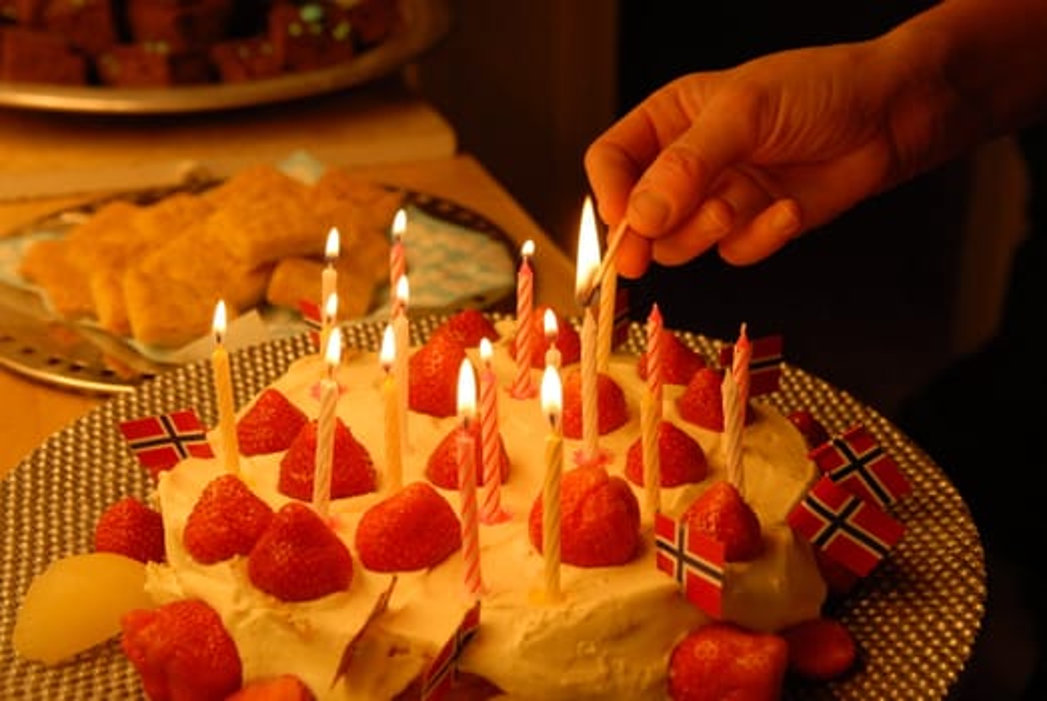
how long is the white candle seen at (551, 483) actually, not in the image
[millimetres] 62 millimetres
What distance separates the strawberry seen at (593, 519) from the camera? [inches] 25.1 inches
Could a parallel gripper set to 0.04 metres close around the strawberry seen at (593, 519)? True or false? true
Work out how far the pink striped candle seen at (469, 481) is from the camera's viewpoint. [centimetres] 62.3 centimetres
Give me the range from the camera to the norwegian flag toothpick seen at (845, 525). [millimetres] 667 millimetres
